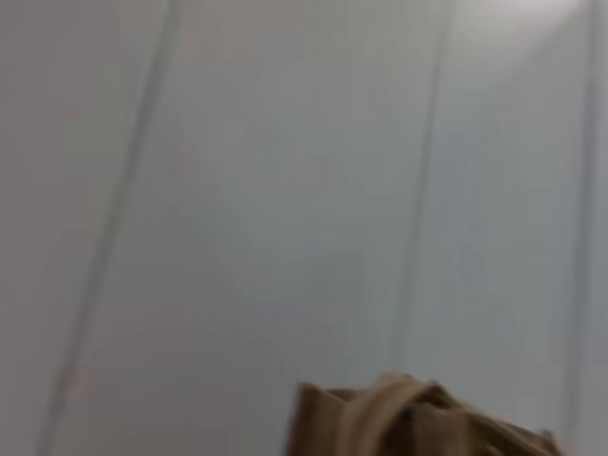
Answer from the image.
What's the difference between how far the spot at (487, 298) is and how far the spot at (77, 313) is from the camera (millimeters)?
Approximately 326 millimeters.
What's the difference between how far the spot at (325, 333) is and how far the spot at (161, 313) is from the camera (millimeters)?
Approximately 111 millimeters.
what depth is the spot at (69, 275) at
In millimeters, please.
Approximately 572 millimeters.
